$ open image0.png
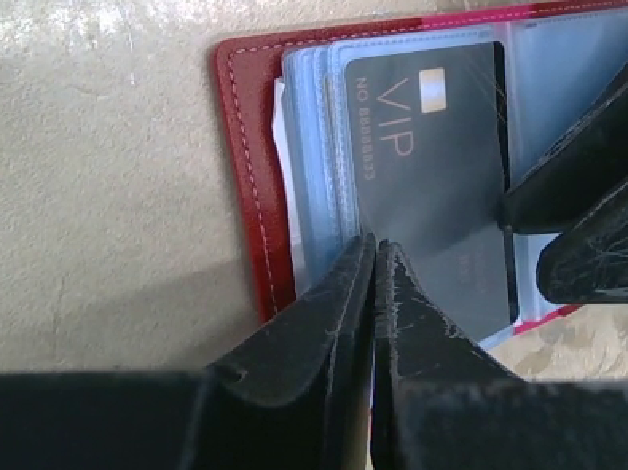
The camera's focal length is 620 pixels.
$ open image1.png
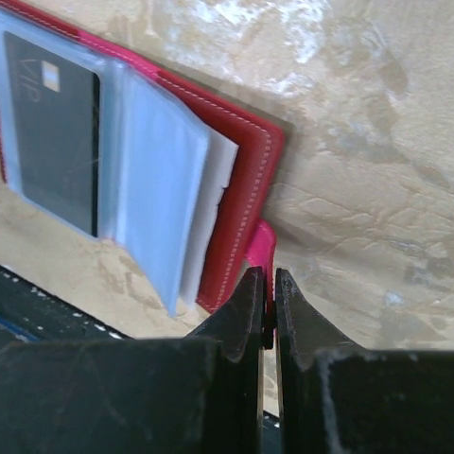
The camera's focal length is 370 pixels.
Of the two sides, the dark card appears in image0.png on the right.
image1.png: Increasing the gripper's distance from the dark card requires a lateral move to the right.
